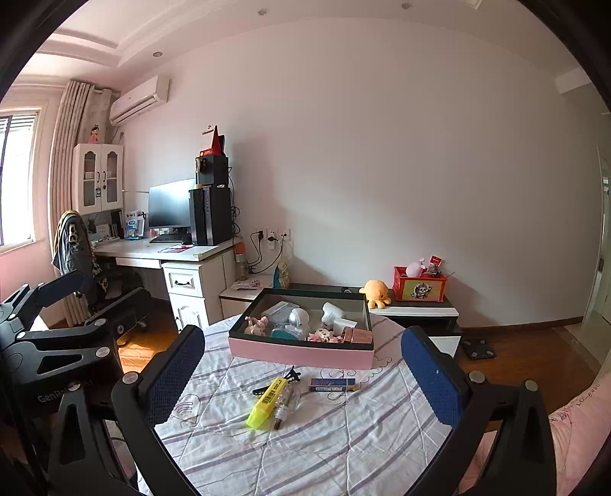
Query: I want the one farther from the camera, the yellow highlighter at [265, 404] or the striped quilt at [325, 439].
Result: yellow highlighter
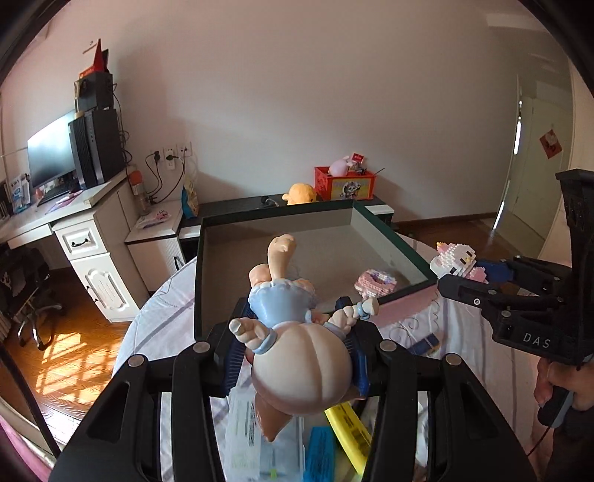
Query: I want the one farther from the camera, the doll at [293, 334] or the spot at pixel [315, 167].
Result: spot at pixel [315, 167]
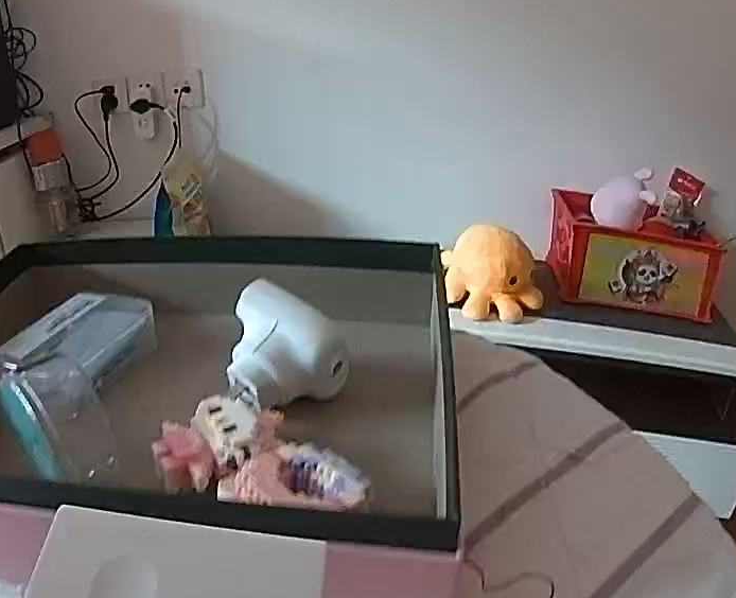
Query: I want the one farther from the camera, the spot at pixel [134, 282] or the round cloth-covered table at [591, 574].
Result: spot at pixel [134, 282]
